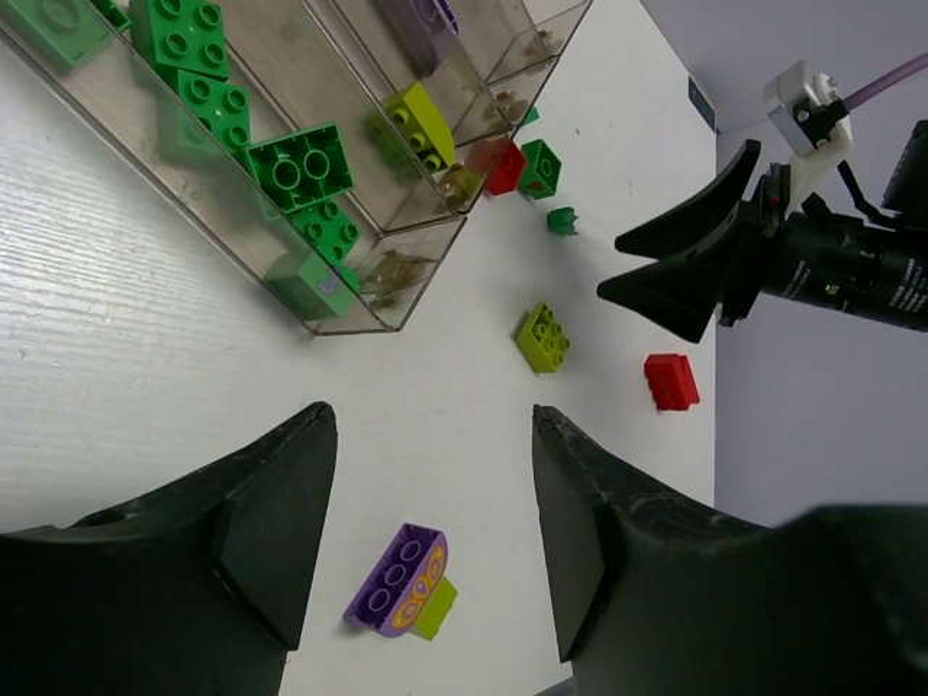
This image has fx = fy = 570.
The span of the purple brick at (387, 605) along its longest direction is 61 mm.
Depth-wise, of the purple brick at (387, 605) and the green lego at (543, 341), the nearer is the purple brick.
